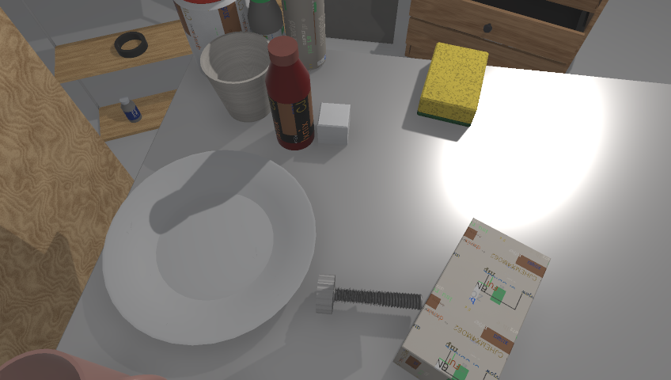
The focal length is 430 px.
In this image, the sponge seen at 453,85 is behind the box seen at 474,309 by roughly 18.4 centimeters.
The bottle seen at 290,94 appears at a camera distance of 45.6 centimeters.
Judging by eye, the cup seen at 239,66 is 56.4 centimeters from the camera.
Seen from the camera, point 145,311 lies at a depth of 42.4 centimeters.
Judging by eye, point 215,298 is 44.2 centimeters from the camera.
In this image, point 7,253 is behind point 551,246 by roughly 28.3 centimeters.
Point 334,8 appears at a camera distance of 174.7 centimeters.
